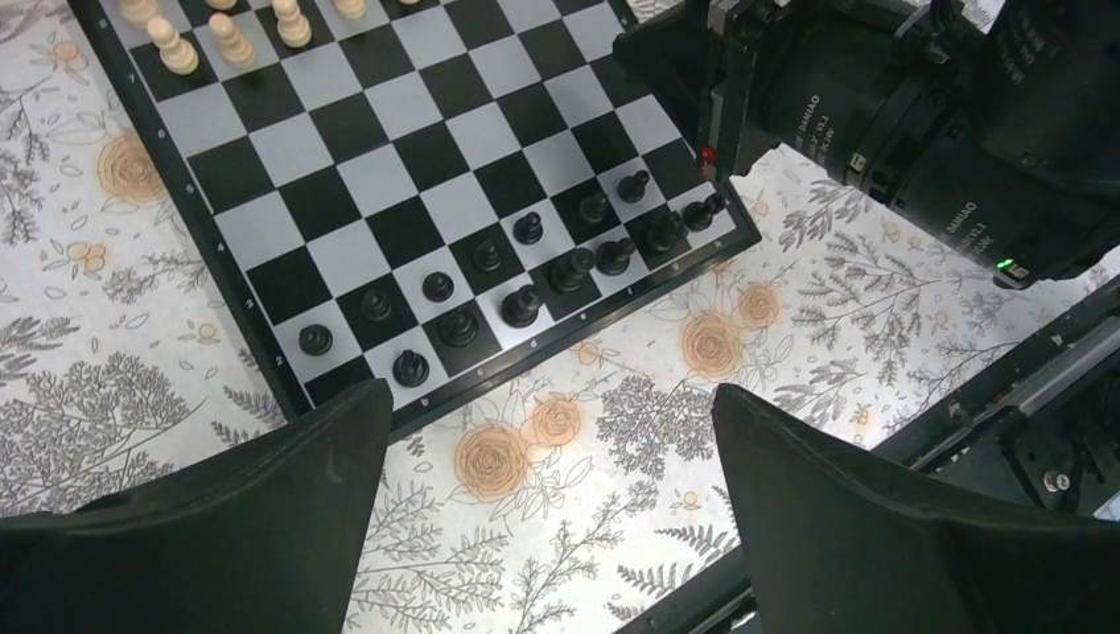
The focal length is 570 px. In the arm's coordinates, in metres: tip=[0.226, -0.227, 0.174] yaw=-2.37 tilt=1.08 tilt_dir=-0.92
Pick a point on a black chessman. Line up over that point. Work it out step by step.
Black chessman: pixel (523, 303)
Where the gripper would land: (490, 415)
Offset right in the image ~ 0.011 m
Offset up in the image ~ 0.055 m
Image right, in the arm's axes = (cos(yaw), sin(yaw)) = (cos(-2.37), sin(-2.37)) = (-0.717, -0.697)
Image up, in the arm's axes = (-sin(yaw), cos(yaw)) = (0.697, -0.717)
Move = offset right * image right + offset up * image up = 0.011 * (-0.717, -0.697) + 0.055 * (0.697, -0.717) = (0.030, -0.047) m
Goal = tip + move = (0.226, -0.227) + (0.030, -0.047) = (0.256, -0.274) m
Distance to move = sqrt(0.030**2 + (-0.047)**2) = 0.056 m
Lined up to begin with (within 0.02 m)? 0.056 >= 0.02, so no
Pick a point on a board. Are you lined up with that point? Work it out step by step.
Board: pixel (359, 155)
Where the gripper would land: (490, 415)
Offset right in the image ~ -0.075 m
Offset up in the image ~ 0.134 m
Image right, in the arm's axes = (cos(yaw), sin(yaw)) = (cos(-2.37), sin(-2.37)) = (-0.717, -0.697)
Image up, in the arm's axes = (-sin(yaw), cos(yaw)) = (0.697, -0.717)
Move = offset right * image right + offset up * image up = -0.075 * (-0.717, -0.697) + 0.134 * (0.697, -0.717) = (0.147, -0.044) m
Goal = tip + move = (0.226, -0.227) + (0.147, -0.044) = (0.373, -0.271) m
Distance to move = sqrt(0.147**2 + (-0.044)**2) = 0.153 m
Lined up (within 0.02 m)? 0.153 >= 0.02, so no
